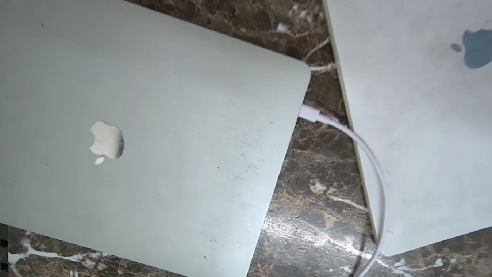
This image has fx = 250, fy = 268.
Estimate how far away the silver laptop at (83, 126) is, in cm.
21.5
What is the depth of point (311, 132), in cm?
22.2
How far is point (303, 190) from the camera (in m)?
0.235
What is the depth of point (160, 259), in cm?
24.2
